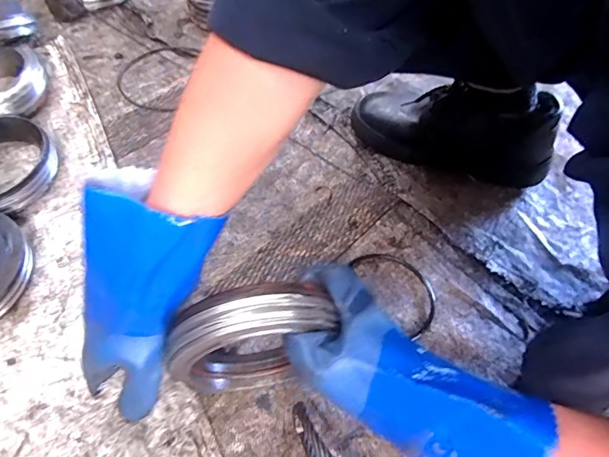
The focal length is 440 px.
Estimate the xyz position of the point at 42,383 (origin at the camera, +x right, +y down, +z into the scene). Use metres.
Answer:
(-0.264, 0.156, 0.426)

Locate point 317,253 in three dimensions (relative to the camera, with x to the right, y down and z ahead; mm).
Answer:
(14, 30, 537)

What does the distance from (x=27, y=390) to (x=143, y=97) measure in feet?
1.441

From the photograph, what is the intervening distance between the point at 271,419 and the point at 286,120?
0.292 metres

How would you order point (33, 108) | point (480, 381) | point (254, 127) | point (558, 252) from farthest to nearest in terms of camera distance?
1. point (33, 108)
2. point (558, 252)
3. point (480, 381)
4. point (254, 127)

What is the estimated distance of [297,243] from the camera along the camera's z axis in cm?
54.1

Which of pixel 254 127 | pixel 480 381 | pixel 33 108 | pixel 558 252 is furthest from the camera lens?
pixel 33 108

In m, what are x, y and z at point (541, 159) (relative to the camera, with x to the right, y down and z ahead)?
(0.298, -0.087, 0.591)

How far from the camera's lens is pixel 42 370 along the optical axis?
1.417 ft

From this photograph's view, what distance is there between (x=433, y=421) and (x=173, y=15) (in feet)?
2.565

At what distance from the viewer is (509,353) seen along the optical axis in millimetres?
485

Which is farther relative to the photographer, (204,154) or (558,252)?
(558,252)

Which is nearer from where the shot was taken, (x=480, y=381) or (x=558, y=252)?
(x=480, y=381)

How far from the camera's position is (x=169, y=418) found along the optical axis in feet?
1.238

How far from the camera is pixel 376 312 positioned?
35.1cm

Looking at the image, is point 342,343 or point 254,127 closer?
point 254,127

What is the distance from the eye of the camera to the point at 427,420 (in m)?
0.311

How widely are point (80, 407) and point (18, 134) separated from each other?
0.403m

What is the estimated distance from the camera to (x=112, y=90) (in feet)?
2.203

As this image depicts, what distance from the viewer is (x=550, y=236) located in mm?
581

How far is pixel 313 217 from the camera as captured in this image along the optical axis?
0.563 m

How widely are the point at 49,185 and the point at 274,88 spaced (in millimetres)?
430

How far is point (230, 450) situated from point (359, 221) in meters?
0.302
